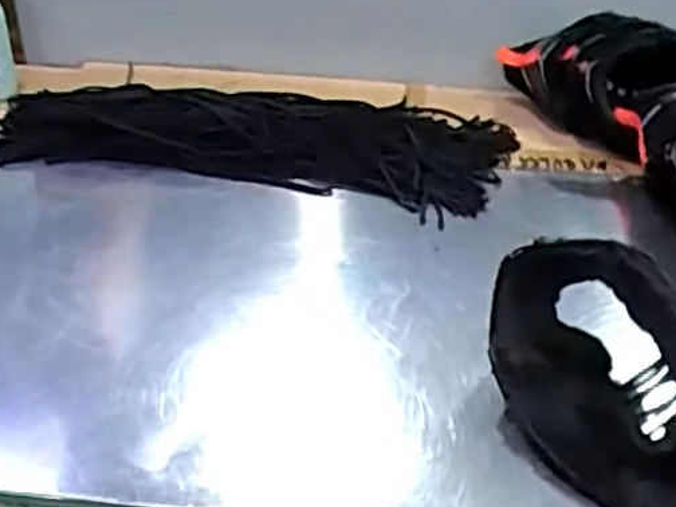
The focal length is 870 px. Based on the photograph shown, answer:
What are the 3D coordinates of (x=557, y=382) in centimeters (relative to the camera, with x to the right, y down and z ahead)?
(14.8, 8.7, 59.1)

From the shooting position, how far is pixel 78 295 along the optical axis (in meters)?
0.731

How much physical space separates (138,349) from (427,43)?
65.3cm

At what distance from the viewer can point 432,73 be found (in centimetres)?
120.5

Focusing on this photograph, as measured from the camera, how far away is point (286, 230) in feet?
2.586

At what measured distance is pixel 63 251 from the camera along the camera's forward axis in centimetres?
79.1

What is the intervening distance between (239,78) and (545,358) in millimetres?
591

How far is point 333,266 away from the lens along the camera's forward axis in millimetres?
741

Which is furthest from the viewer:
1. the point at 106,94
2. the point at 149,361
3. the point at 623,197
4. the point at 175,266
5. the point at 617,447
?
the point at 106,94

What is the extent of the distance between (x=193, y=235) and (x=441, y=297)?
0.809 feet

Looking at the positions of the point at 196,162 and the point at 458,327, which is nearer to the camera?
the point at 458,327

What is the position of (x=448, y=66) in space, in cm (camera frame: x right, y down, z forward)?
(15.0, -25.4, 118.8)

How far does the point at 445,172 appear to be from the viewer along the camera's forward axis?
2.757ft

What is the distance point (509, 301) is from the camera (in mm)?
596

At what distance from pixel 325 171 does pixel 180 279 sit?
0.617ft

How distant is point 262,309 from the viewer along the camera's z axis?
70.2cm

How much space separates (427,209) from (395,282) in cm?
11.6

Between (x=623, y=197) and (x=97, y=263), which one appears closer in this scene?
(x=97, y=263)

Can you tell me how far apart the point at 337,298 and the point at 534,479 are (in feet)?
0.727

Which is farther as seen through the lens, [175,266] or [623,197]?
[623,197]

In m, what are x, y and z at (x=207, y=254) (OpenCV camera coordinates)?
(-0.116, 0.001, 0.772)

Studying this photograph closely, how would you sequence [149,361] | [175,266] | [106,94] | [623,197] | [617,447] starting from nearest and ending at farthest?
1. [617,447]
2. [149,361]
3. [175,266]
4. [623,197]
5. [106,94]

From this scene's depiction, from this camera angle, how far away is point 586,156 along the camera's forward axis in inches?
34.45
